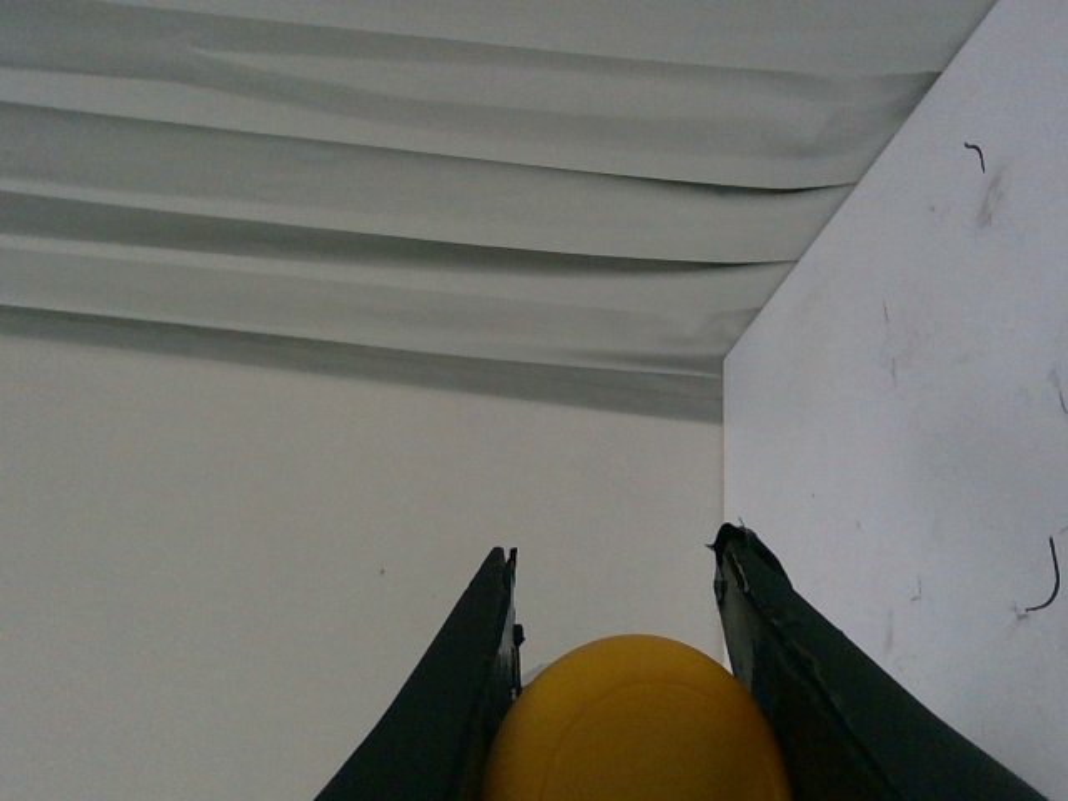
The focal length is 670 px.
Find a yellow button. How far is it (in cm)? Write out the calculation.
Position in the image: (631, 718)
Edge pixels: (506, 718), (763, 718)
Apparent size = 763 - 506 = 257 px
True size: about 3.0 cm
Depth = focal length * true size / apparent size = 670 * 3.0 / 257 = 7.8 cm
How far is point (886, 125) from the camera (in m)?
0.505
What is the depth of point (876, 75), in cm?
45.7
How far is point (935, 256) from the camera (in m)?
0.452
